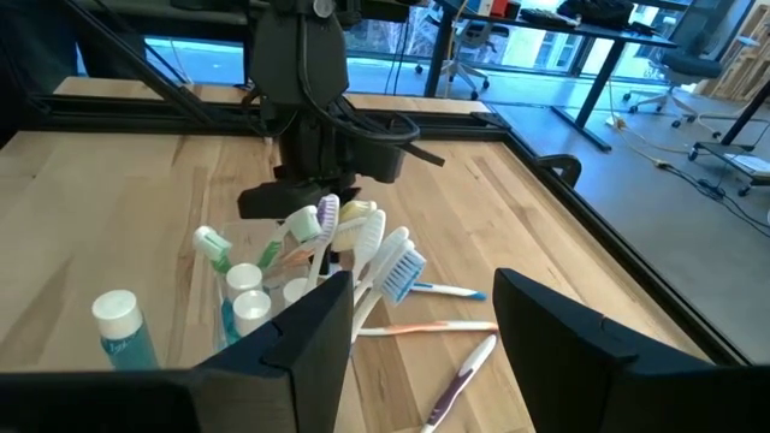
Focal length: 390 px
Measure the sideways offset of the toothbrush at [450, 325] from the jaws. Round it.
Right 4 cm.

gripper to the white lid at [116, 312] move?? left right up down fwd back
Round it.
Left 17 cm, down 8 cm, forward 9 cm.

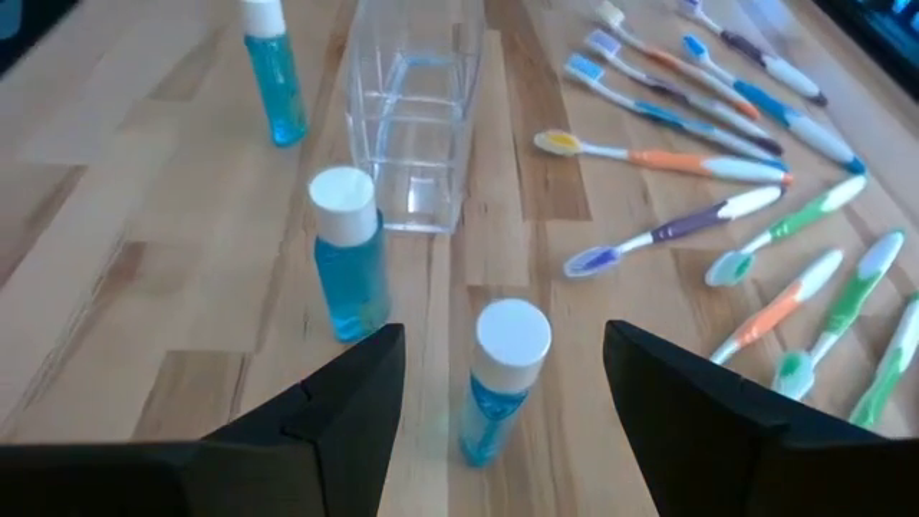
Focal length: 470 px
Measure the sideways offset of the blue-and-white toothbrush at [582, 69] from the jaws. Round it.
Right 8 cm.

gripper to the white-capped blue bottle at [289, 128] move?? left right up down fwd back
Round it.
Left 13 cm, up 3 cm, forward 21 cm.

